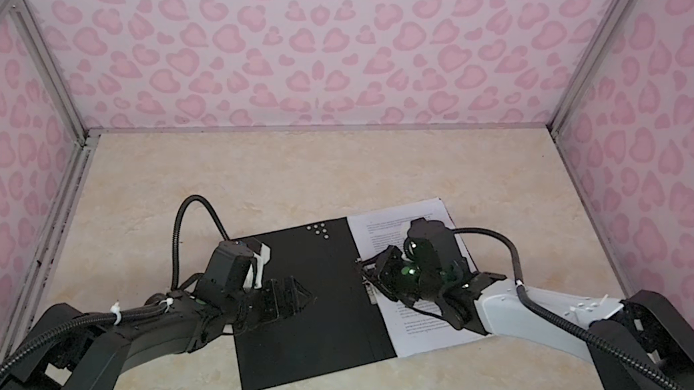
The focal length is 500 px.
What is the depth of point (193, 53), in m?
1.106
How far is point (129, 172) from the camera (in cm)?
116.8
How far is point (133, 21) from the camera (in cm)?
104.3
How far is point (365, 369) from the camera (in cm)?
86.0
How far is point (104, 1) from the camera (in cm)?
100.4
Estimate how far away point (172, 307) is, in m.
0.629
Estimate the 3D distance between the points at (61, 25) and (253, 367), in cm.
78.7
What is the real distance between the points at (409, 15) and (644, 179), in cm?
56.9
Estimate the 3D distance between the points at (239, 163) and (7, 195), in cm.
48.5
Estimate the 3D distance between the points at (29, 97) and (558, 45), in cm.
115.0
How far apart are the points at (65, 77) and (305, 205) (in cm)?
62.4
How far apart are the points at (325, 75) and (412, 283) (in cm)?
55.8
